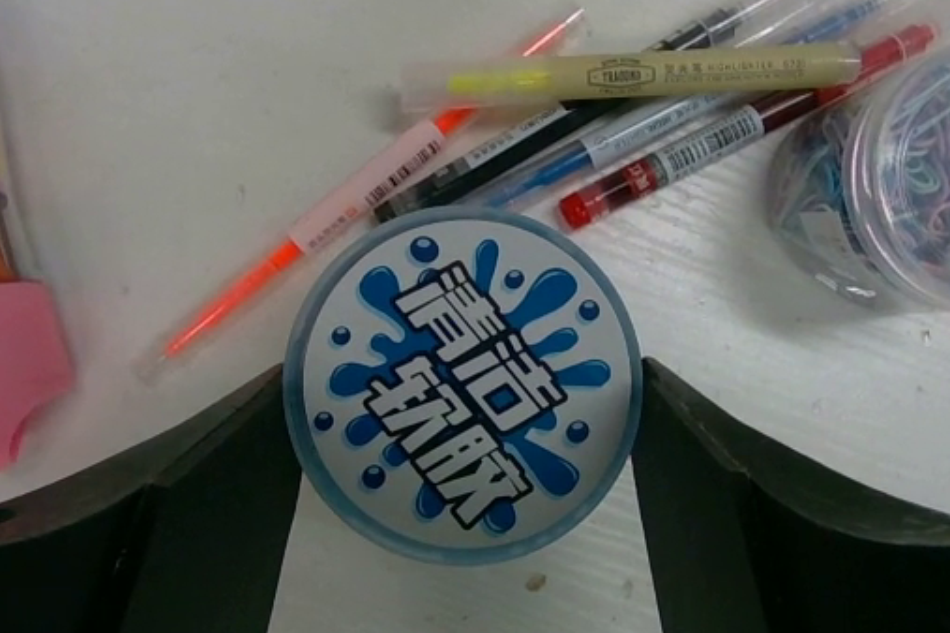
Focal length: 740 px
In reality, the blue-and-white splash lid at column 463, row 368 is 6.2 cm wide.
